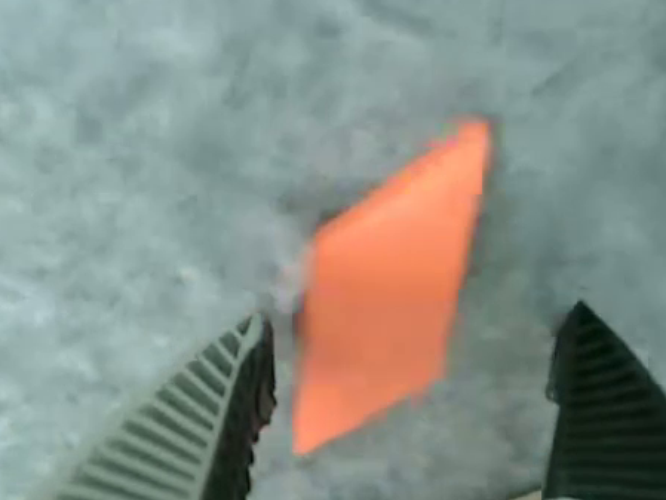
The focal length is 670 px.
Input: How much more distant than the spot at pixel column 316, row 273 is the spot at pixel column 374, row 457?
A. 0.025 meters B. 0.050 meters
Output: A
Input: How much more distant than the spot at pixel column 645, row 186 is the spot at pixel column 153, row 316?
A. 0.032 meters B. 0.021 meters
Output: B
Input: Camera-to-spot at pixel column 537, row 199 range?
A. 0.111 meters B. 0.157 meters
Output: A
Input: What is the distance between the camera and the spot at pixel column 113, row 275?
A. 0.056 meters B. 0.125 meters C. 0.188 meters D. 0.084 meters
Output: B
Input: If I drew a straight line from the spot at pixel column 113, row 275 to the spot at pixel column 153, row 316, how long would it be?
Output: 0.011 meters
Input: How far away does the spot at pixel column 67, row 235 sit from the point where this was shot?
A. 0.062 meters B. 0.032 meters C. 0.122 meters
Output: C
